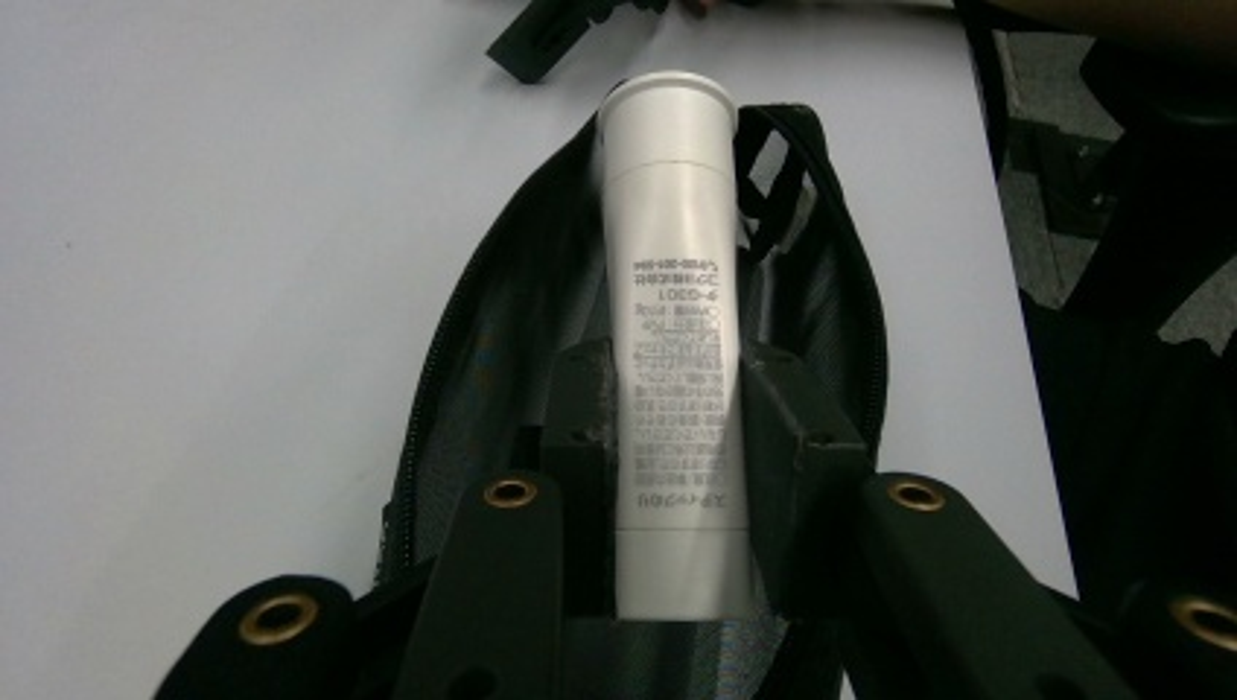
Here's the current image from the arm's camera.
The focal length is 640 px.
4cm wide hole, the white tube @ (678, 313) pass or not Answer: yes
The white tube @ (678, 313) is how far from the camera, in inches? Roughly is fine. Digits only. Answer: 4
